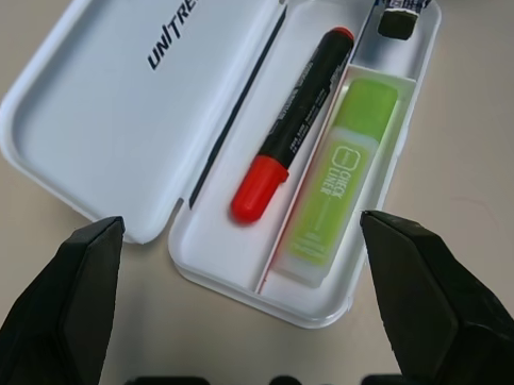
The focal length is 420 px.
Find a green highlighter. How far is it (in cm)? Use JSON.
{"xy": [331, 190], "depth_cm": 19.7}
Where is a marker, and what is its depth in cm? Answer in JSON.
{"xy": [321, 73], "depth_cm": 22.2}
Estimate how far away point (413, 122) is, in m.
0.221
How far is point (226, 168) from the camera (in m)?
0.215
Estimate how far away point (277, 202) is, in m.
0.205
